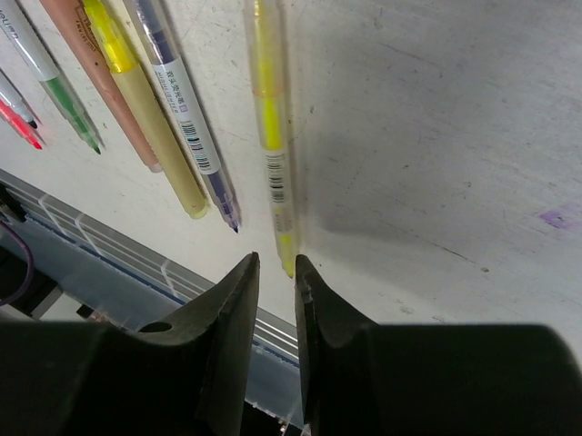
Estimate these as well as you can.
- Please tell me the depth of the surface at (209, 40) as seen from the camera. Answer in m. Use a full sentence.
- The surface at (209, 40) lies at roughly 0.111 metres from the camera.
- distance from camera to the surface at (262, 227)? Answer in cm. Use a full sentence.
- Measured from the camera, the surface at (262, 227) is 18.1 centimetres away.
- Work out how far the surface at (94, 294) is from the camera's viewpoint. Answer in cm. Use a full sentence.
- Seen from the camera, the surface at (94, 294) lies at a depth of 63.7 centimetres.
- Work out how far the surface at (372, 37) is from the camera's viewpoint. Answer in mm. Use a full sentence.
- Relative to the camera, the surface at (372, 37) sits at a depth of 88 millimetres.
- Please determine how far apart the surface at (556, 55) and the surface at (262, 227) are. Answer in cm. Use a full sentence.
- The 3D distance between the surface at (556, 55) and the surface at (262, 227) comes to 13.4 centimetres.
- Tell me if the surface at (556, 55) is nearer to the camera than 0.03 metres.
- Nope.
